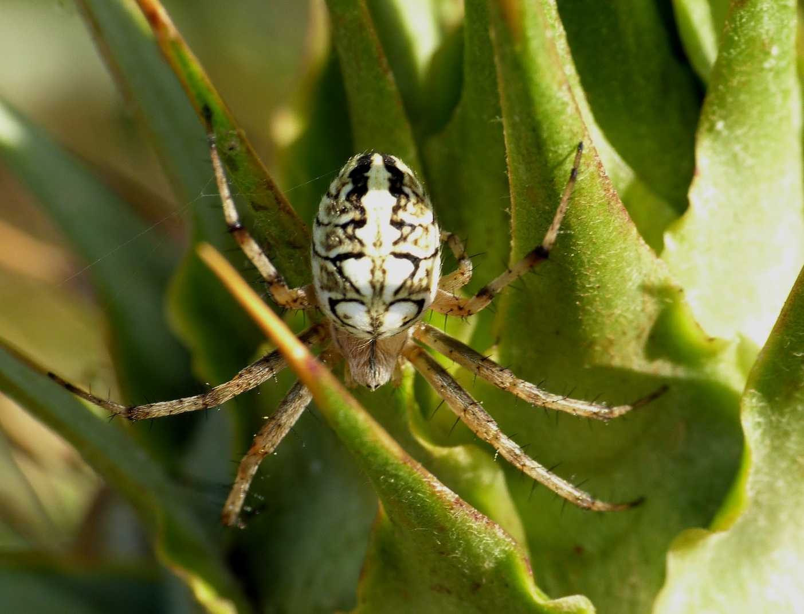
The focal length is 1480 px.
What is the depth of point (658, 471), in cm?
6.1
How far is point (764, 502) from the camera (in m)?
0.06
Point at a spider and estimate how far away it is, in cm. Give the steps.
Pixel: (382, 315)
Edges: (49, 373), (657, 393)
Apparent size = √((657 - 49)² + (393 - 373)²) = 608 px
Physical size ≈ 2.8 cm
Distance from the camera = focal length × physical size / apparent size = 1480 × 2.8 / 608 = 6.8 cm
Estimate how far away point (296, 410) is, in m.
0.07
